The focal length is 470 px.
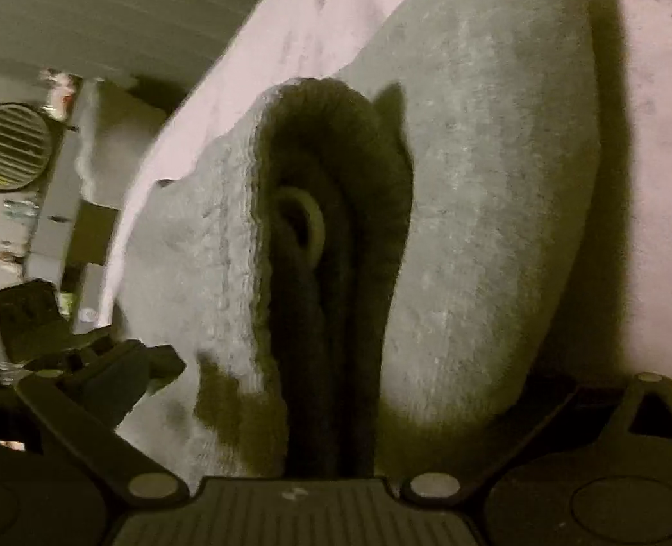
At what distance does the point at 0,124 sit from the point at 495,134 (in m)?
2.508

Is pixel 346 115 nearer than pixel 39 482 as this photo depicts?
No

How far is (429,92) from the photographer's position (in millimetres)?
107

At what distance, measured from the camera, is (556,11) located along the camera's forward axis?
0.085m

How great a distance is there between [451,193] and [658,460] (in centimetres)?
6.5

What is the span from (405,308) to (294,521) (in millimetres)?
54

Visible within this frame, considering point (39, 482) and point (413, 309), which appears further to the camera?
point (413, 309)

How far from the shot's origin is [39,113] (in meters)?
1.922

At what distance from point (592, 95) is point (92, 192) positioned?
1.884 meters

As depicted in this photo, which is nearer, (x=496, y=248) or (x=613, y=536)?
(x=613, y=536)

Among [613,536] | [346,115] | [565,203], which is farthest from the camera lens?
[346,115]

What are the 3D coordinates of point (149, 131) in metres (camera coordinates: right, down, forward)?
(-0.739, -0.559, 1.736)

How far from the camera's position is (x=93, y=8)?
51.80 inches

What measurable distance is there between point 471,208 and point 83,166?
73.70 inches

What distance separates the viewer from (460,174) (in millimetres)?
94

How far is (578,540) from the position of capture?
47mm

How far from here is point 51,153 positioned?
1950 millimetres

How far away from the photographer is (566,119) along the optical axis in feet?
0.274

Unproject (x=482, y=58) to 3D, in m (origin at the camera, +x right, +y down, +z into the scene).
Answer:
(0.033, -0.046, 0.093)

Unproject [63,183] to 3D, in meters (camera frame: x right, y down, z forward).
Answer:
(-1.160, -0.372, 1.773)

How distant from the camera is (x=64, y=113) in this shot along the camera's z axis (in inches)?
75.69

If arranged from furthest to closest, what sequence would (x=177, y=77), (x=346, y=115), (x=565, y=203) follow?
(x=177, y=77), (x=346, y=115), (x=565, y=203)

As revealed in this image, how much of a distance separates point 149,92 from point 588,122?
211.4 cm
